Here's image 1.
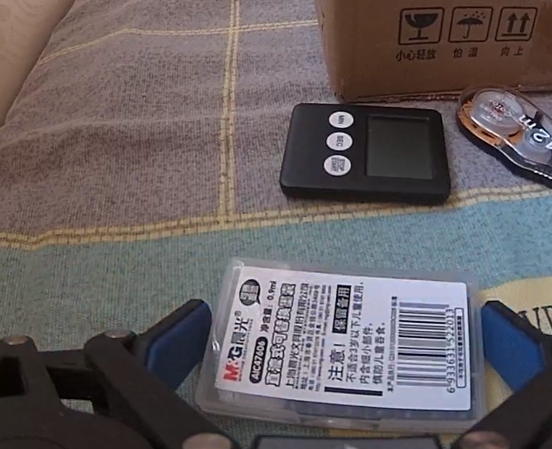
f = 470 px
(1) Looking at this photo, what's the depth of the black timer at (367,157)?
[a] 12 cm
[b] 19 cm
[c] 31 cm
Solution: b
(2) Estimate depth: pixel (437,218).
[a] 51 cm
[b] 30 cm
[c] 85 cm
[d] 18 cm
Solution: d
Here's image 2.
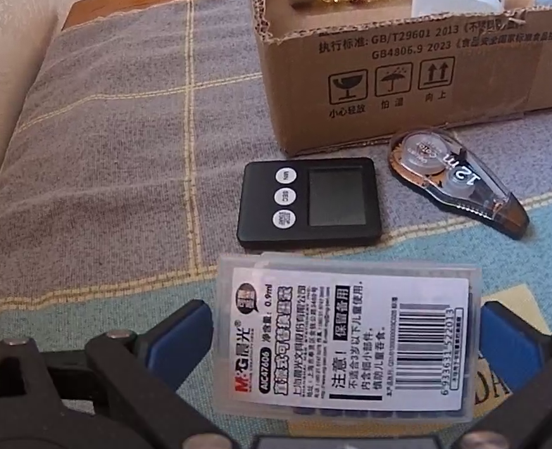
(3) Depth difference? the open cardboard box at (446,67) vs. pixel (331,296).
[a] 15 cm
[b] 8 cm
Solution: b
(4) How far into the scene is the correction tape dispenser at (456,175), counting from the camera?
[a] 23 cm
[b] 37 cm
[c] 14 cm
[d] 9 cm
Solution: a
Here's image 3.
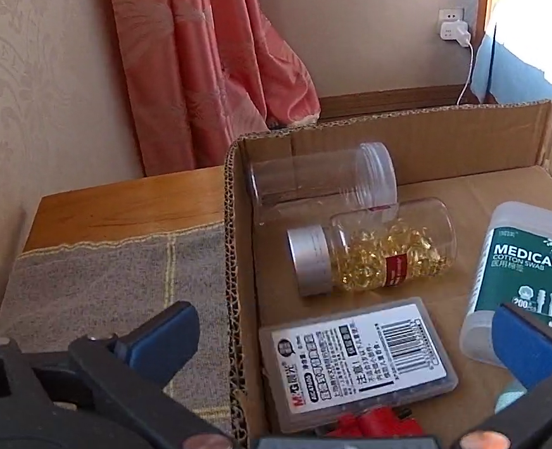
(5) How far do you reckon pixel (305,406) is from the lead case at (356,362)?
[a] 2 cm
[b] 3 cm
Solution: b
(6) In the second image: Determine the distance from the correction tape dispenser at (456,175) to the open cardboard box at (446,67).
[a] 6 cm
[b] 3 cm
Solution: a
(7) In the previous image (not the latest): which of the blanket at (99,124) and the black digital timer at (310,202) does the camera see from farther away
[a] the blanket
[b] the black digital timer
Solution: a
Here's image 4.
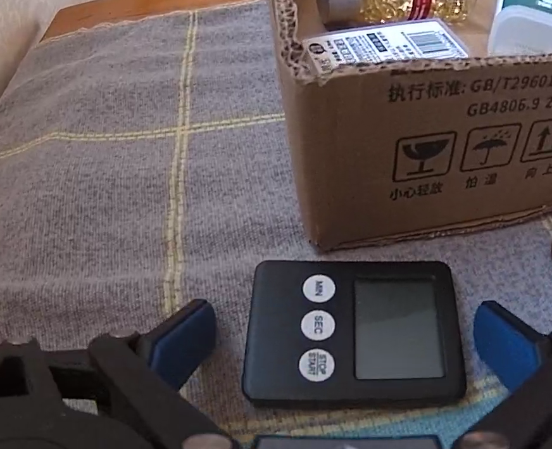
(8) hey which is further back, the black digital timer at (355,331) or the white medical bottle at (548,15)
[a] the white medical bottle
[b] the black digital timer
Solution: a
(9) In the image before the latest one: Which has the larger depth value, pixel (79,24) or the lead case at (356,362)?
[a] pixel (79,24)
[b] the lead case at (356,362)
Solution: a
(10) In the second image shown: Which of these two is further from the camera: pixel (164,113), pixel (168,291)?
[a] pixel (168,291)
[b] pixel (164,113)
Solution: b
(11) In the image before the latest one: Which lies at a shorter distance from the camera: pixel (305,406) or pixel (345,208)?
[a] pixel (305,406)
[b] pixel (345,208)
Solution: a
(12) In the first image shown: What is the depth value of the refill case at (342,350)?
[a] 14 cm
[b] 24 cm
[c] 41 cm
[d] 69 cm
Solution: a
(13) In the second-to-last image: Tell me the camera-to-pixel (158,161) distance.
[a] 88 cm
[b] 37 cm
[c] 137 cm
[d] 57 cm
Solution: a
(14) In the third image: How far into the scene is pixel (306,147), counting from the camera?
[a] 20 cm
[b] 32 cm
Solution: b
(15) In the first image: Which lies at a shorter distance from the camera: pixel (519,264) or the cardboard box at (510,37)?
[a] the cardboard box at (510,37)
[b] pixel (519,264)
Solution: b
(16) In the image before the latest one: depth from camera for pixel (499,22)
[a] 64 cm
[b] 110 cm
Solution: b
